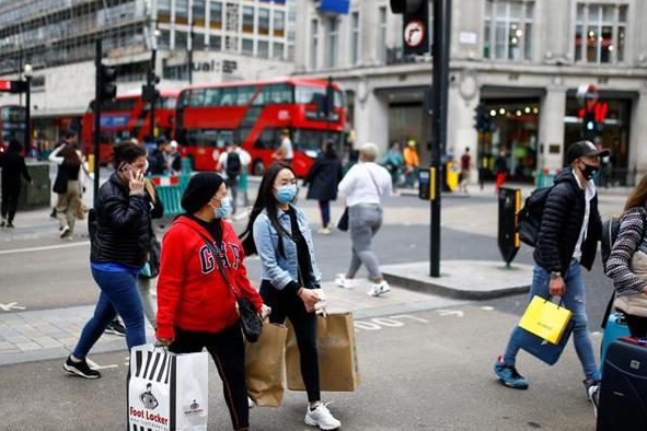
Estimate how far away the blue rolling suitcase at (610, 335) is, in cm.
504.3
